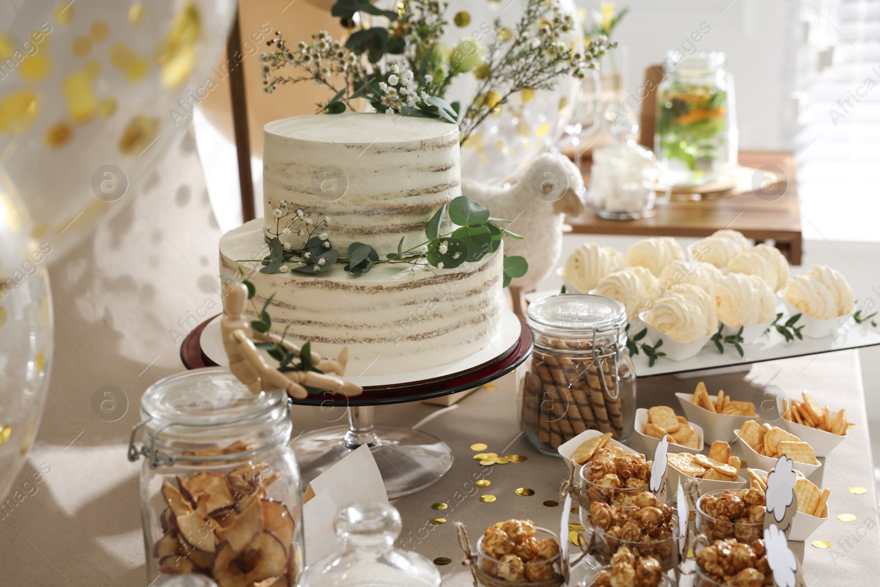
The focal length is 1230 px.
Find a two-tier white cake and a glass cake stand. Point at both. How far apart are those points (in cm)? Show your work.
Two-tier white cake: pixel (376, 214), depth ≈ 100.1 cm
Glass cake stand: pixel (384, 441), depth ≈ 115.2 cm
Difference in the image plane ≈ 20.2 cm
Depth difference = 115.2 - 100.1 = 15.1 cm
Straight-line distance = sqrt(difference in the image plane^2 + depth difference^2) = sqrt(20.2^2 + 15.1^2) = 25.2 cm
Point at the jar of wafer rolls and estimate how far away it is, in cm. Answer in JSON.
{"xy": [576, 371], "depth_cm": 108.8}
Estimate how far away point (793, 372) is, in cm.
130.9
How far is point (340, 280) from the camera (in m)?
0.972
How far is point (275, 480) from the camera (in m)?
0.857
